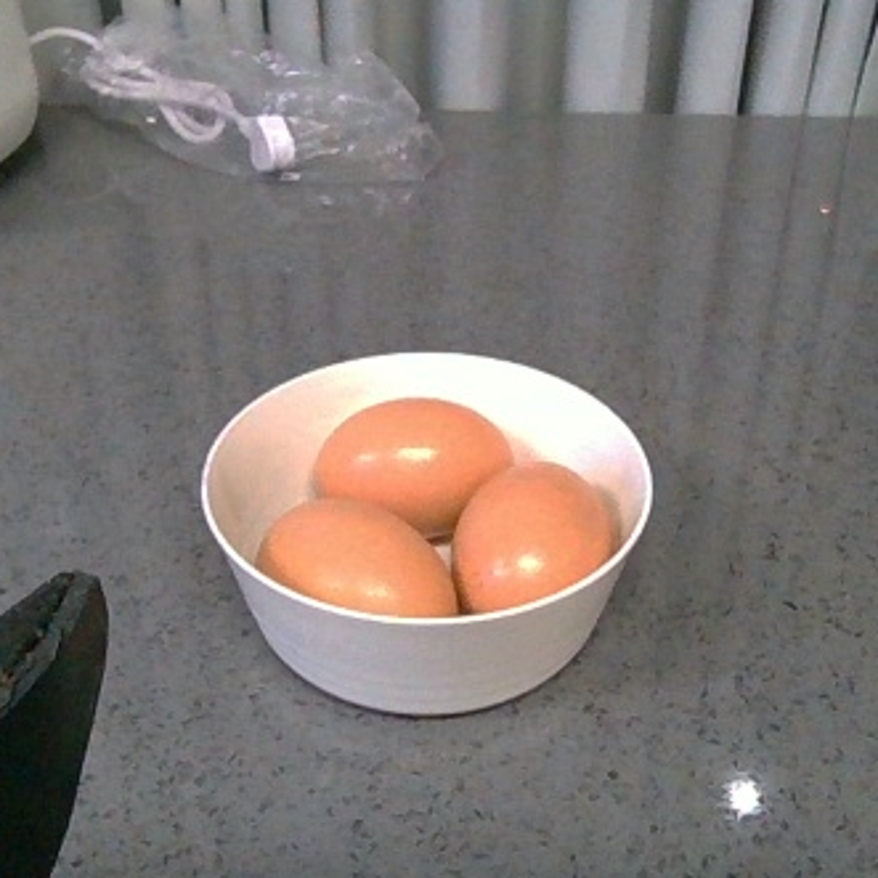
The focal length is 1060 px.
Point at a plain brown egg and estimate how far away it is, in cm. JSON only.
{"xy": [351, 555], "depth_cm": 25.8}
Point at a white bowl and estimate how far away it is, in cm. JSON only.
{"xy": [380, 661], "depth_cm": 24.6}
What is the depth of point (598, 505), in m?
0.279
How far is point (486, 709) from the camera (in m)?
0.270
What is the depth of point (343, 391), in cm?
32.3
